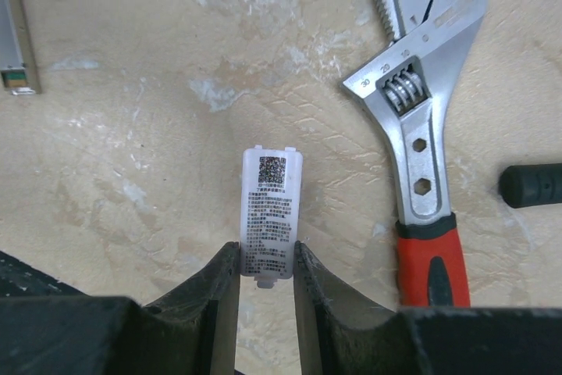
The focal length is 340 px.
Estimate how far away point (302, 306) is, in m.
0.10
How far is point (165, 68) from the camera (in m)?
0.16
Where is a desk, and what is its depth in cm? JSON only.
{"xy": [130, 156], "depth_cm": 17.7}
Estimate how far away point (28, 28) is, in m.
0.16
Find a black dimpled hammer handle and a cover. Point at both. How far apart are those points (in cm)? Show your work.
Black dimpled hammer handle: at (549, 183), depth ≈ 15.7 cm
Cover: at (269, 203), depth ≈ 13.9 cm
Difference across the image ≈ 13.1 cm
Depth difference = 15.7 - 13.9 = 1.8 cm
Total distance = √(difference across the image² + depth difference²) = √(13.1² + 1.8²) = 13.2 cm
